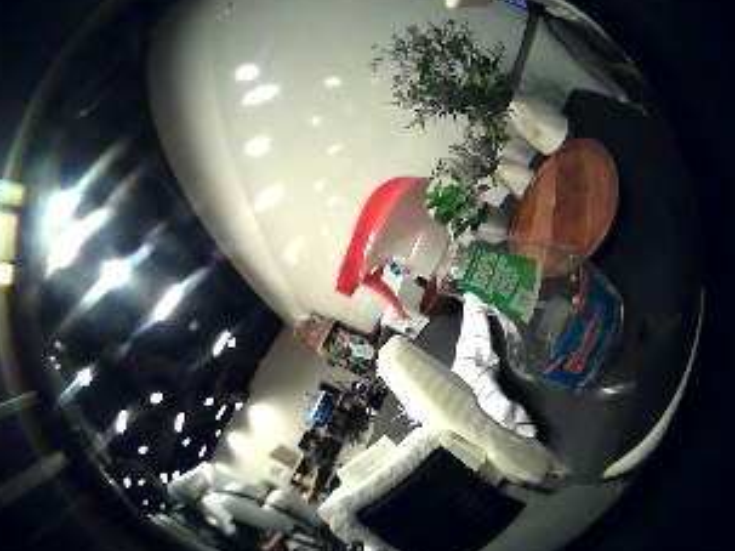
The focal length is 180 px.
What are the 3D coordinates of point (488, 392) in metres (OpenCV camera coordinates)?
(0.170, 0.165, 0.201)

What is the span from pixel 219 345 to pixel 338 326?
128.40 inches

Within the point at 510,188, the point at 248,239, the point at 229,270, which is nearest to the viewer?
the point at 510,188

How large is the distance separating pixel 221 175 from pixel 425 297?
85.61 inches

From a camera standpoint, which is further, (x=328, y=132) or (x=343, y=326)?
(x=343, y=326)

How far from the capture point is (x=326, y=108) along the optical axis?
54.3 centimetres

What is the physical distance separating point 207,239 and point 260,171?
289.1 centimetres

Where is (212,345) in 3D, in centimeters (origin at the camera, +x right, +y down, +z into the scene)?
(-359.1, 165.2, 329.3)

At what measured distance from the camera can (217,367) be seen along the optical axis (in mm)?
3526

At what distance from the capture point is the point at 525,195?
29.7cm

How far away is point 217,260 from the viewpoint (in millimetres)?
3054

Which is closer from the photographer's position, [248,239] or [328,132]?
[328,132]

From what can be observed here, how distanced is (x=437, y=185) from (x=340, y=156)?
19.66 inches

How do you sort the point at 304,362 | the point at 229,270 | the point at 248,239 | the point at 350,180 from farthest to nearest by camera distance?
the point at 304,362 → the point at 229,270 → the point at 248,239 → the point at 350,180

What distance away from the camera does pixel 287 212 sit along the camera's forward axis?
1.178 metres

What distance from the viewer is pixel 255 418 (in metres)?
4.076

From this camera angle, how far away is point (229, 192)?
1590mm

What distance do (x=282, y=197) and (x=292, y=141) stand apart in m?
0.421

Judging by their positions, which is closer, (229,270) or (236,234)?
(236,234)

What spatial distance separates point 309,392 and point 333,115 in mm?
6120

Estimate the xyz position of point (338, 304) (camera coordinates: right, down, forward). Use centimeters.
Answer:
(-33.7, 33.9, 211.2)

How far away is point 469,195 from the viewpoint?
0.346 meters

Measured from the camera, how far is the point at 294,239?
1.406 metres
